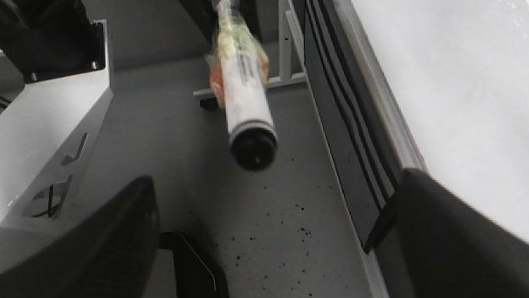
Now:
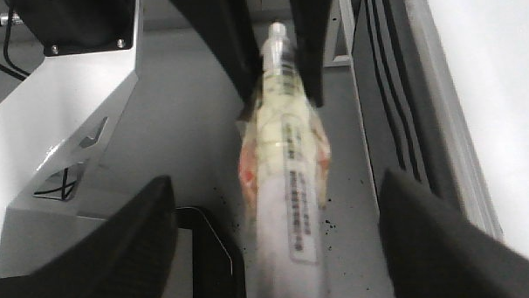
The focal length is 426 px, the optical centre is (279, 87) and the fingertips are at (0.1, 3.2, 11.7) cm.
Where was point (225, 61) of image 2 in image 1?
[192, 11]
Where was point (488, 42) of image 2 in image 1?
[396, 21]
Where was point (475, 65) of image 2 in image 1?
[389, 39]
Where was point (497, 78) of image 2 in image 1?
[405, 45]
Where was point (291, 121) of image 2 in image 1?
[238, 36]
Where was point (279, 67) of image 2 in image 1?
[229, 12]
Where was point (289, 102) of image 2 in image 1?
[236, 27]
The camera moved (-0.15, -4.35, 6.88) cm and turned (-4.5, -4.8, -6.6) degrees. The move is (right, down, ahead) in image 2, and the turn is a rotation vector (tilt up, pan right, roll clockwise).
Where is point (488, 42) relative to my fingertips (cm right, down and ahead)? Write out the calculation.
In image 1: (396, 21)
Lens distortion: small
With the camera's turn undone = (396, 21) rotated by (4.5, 4.8, 6.6) degrees = (447, 1)
Disparity in x = 447 - 488 = -41 px
Pixels from centre = 447 - 279 = 168 px
Depth = (focal length * move right - pixels from centre * move ahead) / disparity = (426 * (-0.15) - 168 * 6.88) / (-41) = (-63.9 - 1155.84) / (-41) = -1219.74 / (-41) = 29.7 cm
Right of the camera = (x - centre x) * depth / focal length = (488 - 279) * 29.7 / 426 = 14.6 cm
Down from the camera = (y - centre y) * depth / focal length = (42 - 87) * 29.7 / 426 = -3.1 cm
From the fingertips = (right, down, depth) - fingertips = (14.6, -3.1, 29.7) - (0.1, 3.2, 11.7) = (14.5, -6.3, 18.0) cm
Would the fingertips close on that exact spot? no
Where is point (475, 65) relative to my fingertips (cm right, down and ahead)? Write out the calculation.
In image 1: (389, 39)
Lens distortion: small
With the camera's turn undone = (389, 39) rotated by (4.5, 4.8, 6.6) degrees = (436, 19)
Disparity in y = 19 - 65 = -46 px
Pixels from centre = 19 - 87 = -68 px
Depth = (focal length * move down - pixels from centre * move ahead) / disparity = (426 * (-4.35) - (-68) * 6.88) / (-46) = (-1853.1 - (-467.84)) / (-46) = -1385.26 / (-46) = 30.1 cm
Right of the camera = (x - centre x) * depth / focal length = (475 - 279) * 30.1 / 426 = 13.8 cm
Down from the camera = (y - centre y) * depth / focal length = (65 - 87) * 30.1 / 426 = -1.6 cm
From the fingertips = (right, down, depth) - fingertips = (13.8, -1.6, 30.1) - (0.1, 3.2, 11.7) = (13.7, -4.8, 18.4) cm
Would the fingertips close on that exact spot? no
